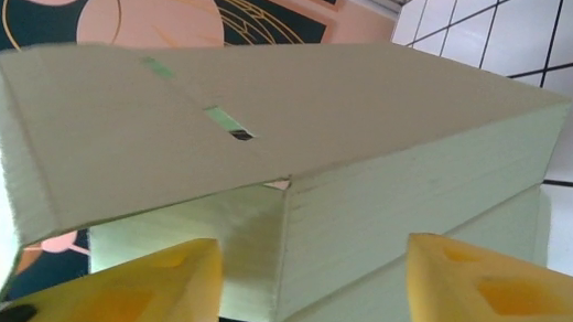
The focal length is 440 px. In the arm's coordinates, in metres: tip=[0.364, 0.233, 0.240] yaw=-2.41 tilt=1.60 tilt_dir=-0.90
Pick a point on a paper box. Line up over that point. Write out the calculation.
Paper box: at (395, 140)
Where the gripper would land: (312, 259)
Error right in the image ≈ 0.021 m
Error up in the image ≈ 0.031 m
Image right, in the arm's axes = (cos(yaw), sin(yaw)) = (cos(-2.41), sin(-2.41)) = (-0.744, -0.668)
Image up, in the arm's axes = (-sin(yaw), cos(yaw)) = (0.668, -0.744)
Move = error right * image right + error up * image up = 0.021 * (-0.744, -0.668) + 0.031 * (0.668, -0.744) = (0.005, -0.037) m
Goal = tip + move = (0.364, 0.233) + (0.005, -0.037) = (0.369, 0.196) m
Distance to move = sqrt(0.005^2 + (-0.037)^2) = 0.037 m
Already lined up (within 0.02 m)? 0.037 >= 0.02, so no
